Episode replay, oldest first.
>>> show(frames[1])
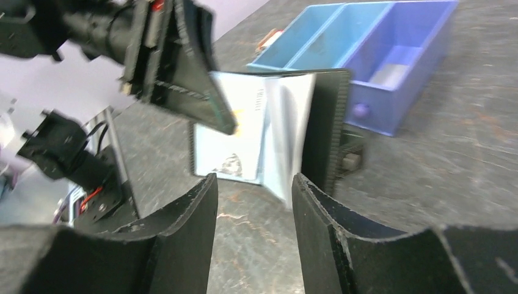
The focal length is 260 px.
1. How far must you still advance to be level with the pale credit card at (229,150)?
7.1 centimeters.
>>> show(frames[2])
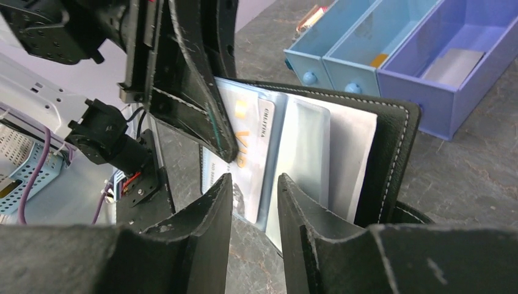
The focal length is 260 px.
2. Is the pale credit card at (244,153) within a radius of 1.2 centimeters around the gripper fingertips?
No.
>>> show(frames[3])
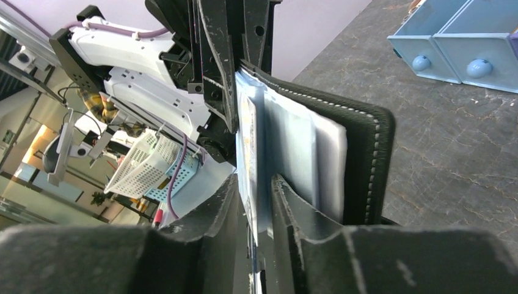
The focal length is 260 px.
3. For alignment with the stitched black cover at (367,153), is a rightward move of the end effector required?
Yes.
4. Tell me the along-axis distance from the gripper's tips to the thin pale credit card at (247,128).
2.3 centimeters.
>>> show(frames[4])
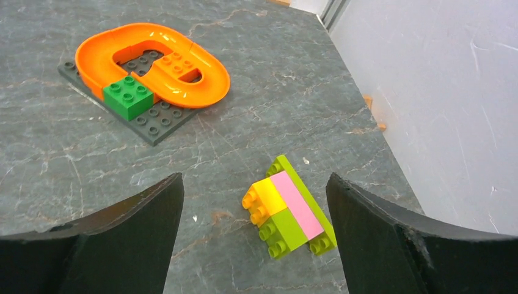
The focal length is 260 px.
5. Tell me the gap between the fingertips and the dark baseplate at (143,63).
22.4 centimeters.
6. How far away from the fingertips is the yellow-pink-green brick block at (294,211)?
9.0 centimeters.
